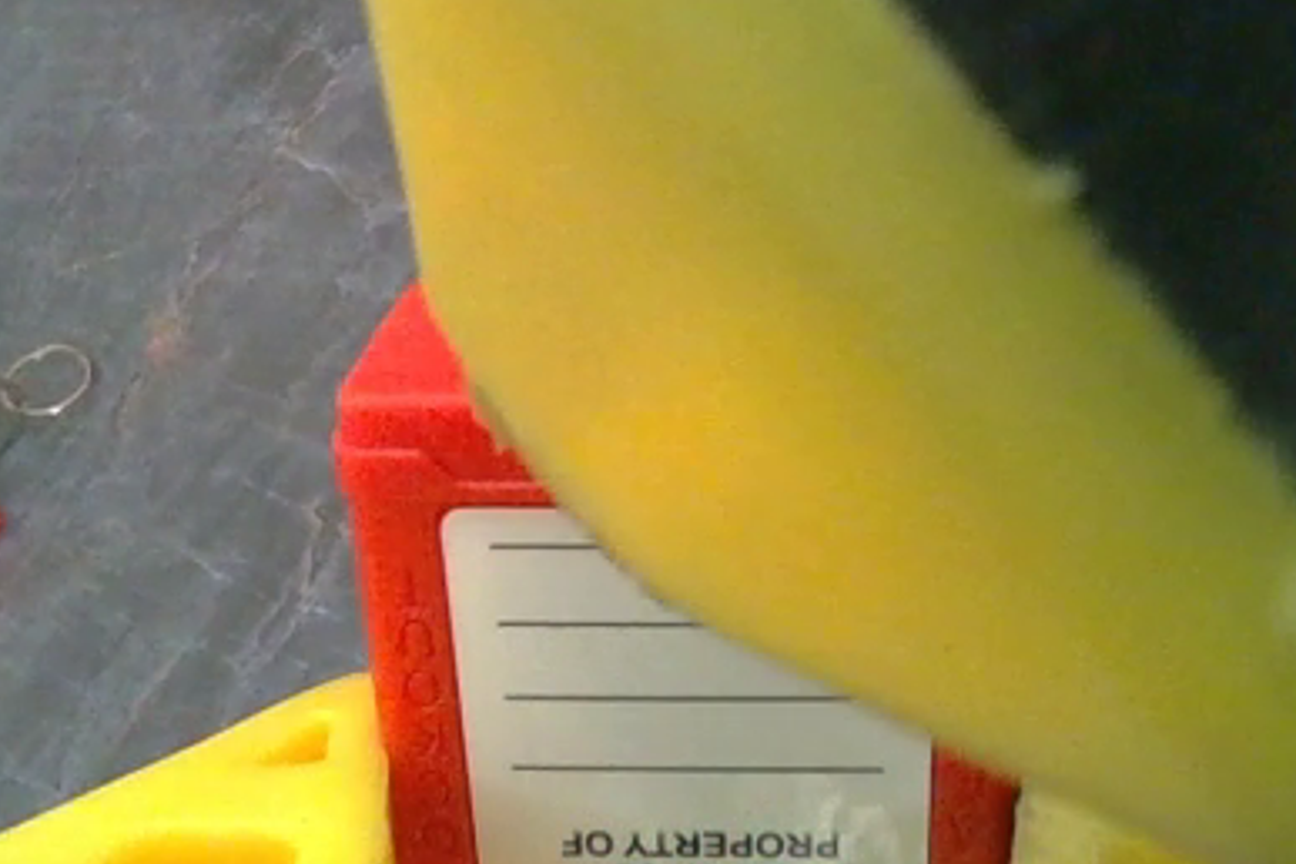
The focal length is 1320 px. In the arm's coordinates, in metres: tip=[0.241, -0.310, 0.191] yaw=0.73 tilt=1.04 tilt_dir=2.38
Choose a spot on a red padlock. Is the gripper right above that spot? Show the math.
Red padlock: at (651, 735)
Spot straight below the gripper: (717, 741)
Offset right in the image ~ 0.000 m
Offset up in the image ~ -0.006 m
Image right, in the arm's axes = (cos(yaw), sin(yaw)) = (cos(0.73), sin(0.73)) = (0.745, 0.667)
Image up, in the arm's axes = (-sin(yaw), cos(yaw)) = (-0.667, 0.745)
Move = offset right * image right + offset up * image up = 0.000 * (0.745, 0.667) + (-0.006) * (-0.667, 0.745) = (0.004, -0.004) m
New position = tip + move = (0.241, -0.310) + (0.004, -0.004) = (0.245, -0.314) m
Length of the move = sqrt(0.004**2 + (-0.004)**2) = 0.006 m
Lined up (within 0.02 m)? 0.006 < 0.02, so yes
